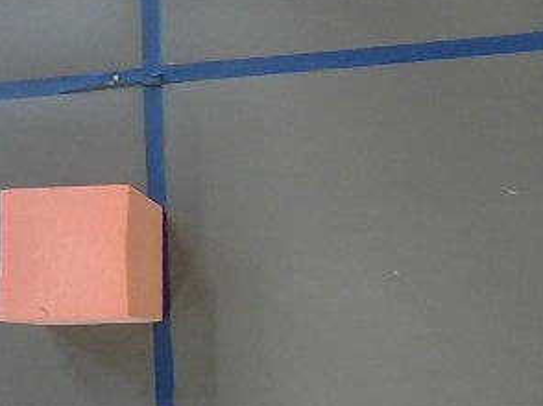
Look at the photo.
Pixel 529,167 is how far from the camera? ~0.435 metres
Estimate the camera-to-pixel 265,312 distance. ~0.438 metres
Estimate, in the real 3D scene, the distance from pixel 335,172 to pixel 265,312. ~0.081 metres
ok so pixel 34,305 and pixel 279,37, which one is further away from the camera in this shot pixel 279,37
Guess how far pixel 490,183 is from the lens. ~0.436 metres
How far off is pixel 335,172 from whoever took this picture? ~0.446 metres
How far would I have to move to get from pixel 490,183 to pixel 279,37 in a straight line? ~0.135 metres
